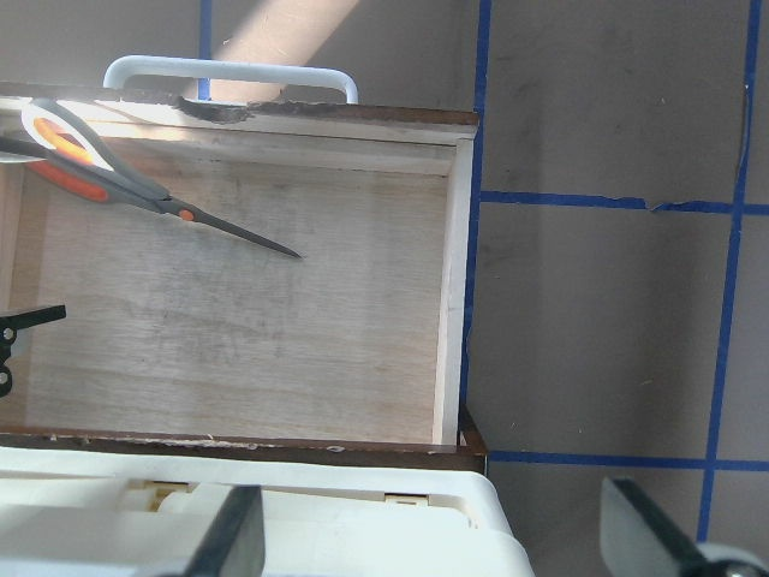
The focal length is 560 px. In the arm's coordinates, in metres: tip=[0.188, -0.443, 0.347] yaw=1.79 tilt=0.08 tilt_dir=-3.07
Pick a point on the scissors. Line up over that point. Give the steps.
Scissors: at (81, 165)
Spot straight below the gripper: (403, 364)
Error right in the image: about -0.203 m
Error up in the image: about 0.135 m
Image right, in the arm's axes = (cos(yaw), sin(yaw)) = (cos(1.79), sin(1.79)) = (-0.217, 0.976)
Image up, in the arm's axes = (-sin(yaw), cos(yaw)) = (-0.976, -0.217)
Move = error right * image right + error up * image up = -0.203 * (-0.217, 0.976) + 0.135 * (-0.976, -0.217) = (-0.088, -0.227) m
New position = tip + move = (0.188, -0.443) + (-0.088, -0.227) = (0.100, -0.670) m
Distance to move = sqrt((-0.088)^2 + (-0.227)^2) = 0.243 m
Lined up to begin with (within 0.02 m)? 0.243 >= 0.02, so no
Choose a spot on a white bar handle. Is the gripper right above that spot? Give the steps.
White bar handle: at (126, 66)
Spot straight below the gripper: (403, 364)
Error right in the image: about -0.176 m
Error up in the image: about 0.200 m
Image right, in the arm's axes = (cos(yaw), sin(yaw)) = (cos(1.79), sin(1.79)) = (-0.217, 0.976)
Image up, in the arm's axes = (-sin(yaw), cos(yaw)) = (-0.976, -0.217)
Move = error right * image right + error up * image up = -0.176 * (-0.217, 0.976) + 0.200 * (-0.976, -0.217) = (-0.157, -0.215) m
New position = tip + move = (0.188, -0.443) + (-0.157, -0.215) = (0.031, -0.658) m
Distance to move = sqrt((-0.157)^2 + (-0.215)^2) = 0.266 m
Lined up (within 0.02 m)? 0.266 >= 0.02, so no
